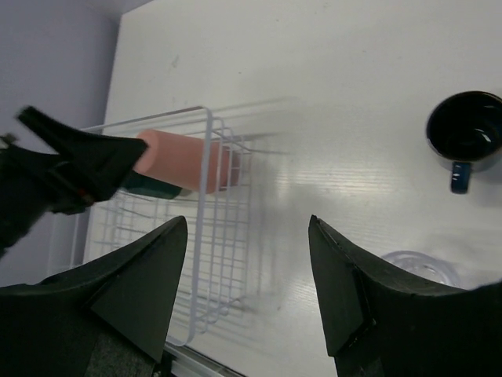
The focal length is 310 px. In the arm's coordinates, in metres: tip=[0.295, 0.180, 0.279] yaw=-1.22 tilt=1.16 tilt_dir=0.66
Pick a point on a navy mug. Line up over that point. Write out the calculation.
Navy mug: pixel (464, 125)
Where the gripper would land: (388, 236)
Offset right in the image ≈ 0.089 m
Offset up in the image ≈ 0.108 m
Image right, in the arm's axes = (cos(yaw), sin(yaw)) = (cos(-1.22), sin(-1.22)) = (0.344, -0.939)
Image up, in the arm's axes = (-sin(yaw), cos(yaw)) = (0.939, 0.344)
Move = offset right × image right + offset up × image up = 0.089 × (0.344, -0.939) + 0.108 × (0.939, 0.344) = (0.132, -0.046) m
Target = tip + move = (0.295, 0.180) + (0.132, -0.046) = (0.427, 0.134) m
Length of the move = √(0.132² + (-0.046)²) = 0.140 m
Already lined up (within 0.02 m)? 0.140 ≥ 0.02, so no
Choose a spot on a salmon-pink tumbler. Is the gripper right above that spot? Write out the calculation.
Salmon-pink tumbler: pixel (171, 160)
Where the gripper would land: (388, 236)
Offset right in the image ≈ -0.231 m
Offset up in the image ≈ 0.099 m
Image right, in the arm's axes = (cos(yaw), sin(yaw)) = (cos(-1.22), sin(-1.22)) = (0.344, -0.939)
Image up, in the arm's axes = (-sin(yaw), cos(yaw)) = (0.939, 0.344)
Move = offset right × image right + offset up × image up = -0.231 × (0.344, -0.939) + 0.099 × (0.939, 0.344) = (0.013, 0.251) m
Target = tip + move = (0.295, 0.180) + (0.013, 0.251) = (0.308, 0.431) m
Length of the move = √(0.013² + 0.251²) = 0.251 m
Lined up (within 0.02 m)? 0.251 ≥ 0.02, so no
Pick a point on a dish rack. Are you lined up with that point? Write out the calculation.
Dish rack: pixel (212, 288)
Where the gripper would land: (388, 236)
Offset right in the image ≈ -0.280 m
Offset up in the image ≈ -0.081 m
Image right, in the arm's axes = (cos(yaw), sin(yaw)) = (cos(-1.22), sin(-1.22)) = (0.344, -0.939)
Image up, in the arm's axes = (-sin(yaw), cos(yaw)) = (0.939, 0.344)
Move = offset right × image right + offset up × image up = -0.280 × (0.344, -0.939) + (-0.081) × (0.939, 0.344) = (-0.172, 0.235) m
Target = tip + move = (0.295, 0.180) + (-0.172, 0.235) = (0.123, 0.415) m
Length of the move = √((-0.172)² + 0.235²) = 0.291 m
Lined up (within 0.02 m)? 0.291 ≥ 0.02, so no
